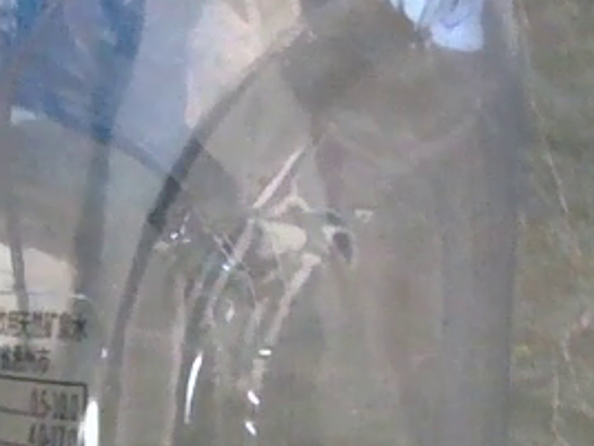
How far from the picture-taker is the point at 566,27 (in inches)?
8.60

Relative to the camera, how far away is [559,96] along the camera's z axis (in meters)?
0.214

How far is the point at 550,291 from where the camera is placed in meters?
0.201

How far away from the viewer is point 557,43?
0.714 ft

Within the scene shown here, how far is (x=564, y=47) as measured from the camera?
217 millimetres

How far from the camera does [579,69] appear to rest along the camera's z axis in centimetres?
21.5
